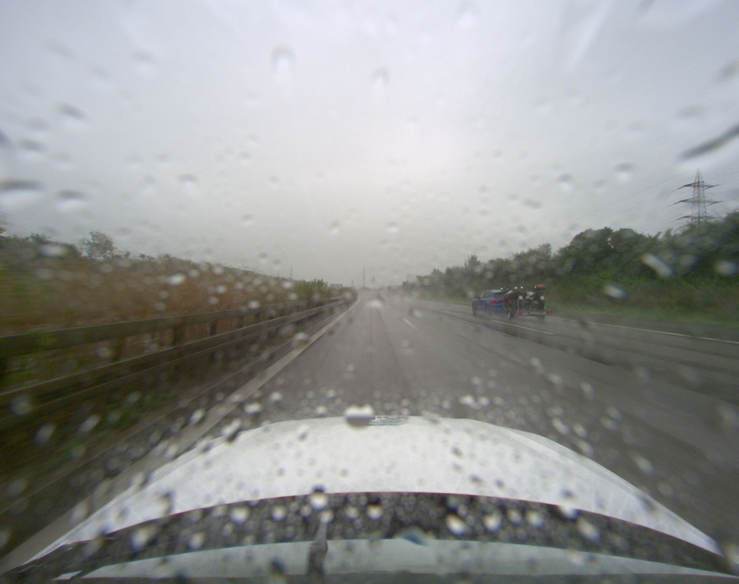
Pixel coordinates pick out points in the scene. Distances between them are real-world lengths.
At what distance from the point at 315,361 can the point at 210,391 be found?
2.77 m

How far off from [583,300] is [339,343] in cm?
2463

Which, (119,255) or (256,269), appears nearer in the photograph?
(119,255)

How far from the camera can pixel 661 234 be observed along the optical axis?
80.4ft

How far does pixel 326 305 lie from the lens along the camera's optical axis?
68.5ft

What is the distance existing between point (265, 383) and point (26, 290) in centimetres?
352

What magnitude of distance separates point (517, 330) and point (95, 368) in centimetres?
1531

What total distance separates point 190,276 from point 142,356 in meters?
2.33

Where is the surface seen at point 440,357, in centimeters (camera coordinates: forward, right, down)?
(779, 165, 150)

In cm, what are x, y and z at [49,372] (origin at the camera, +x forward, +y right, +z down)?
(344, -329, 81)

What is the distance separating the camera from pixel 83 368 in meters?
3.47

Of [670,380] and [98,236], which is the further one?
[98,236]

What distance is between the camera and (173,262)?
5769 millimetres

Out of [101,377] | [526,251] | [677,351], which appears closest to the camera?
[101,377]

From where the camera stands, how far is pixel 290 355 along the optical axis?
26.9ft

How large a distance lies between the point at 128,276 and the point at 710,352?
12085mm

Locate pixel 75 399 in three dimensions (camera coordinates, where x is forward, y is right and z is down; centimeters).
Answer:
(330, -290, 104)

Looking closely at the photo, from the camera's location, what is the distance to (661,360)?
693 centimetres

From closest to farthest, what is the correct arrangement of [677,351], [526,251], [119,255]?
[119,255] < [677,351] < [526,251]

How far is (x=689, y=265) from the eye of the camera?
2066 cm

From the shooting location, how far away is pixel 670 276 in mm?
20742

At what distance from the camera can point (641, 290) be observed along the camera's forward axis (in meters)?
21.4
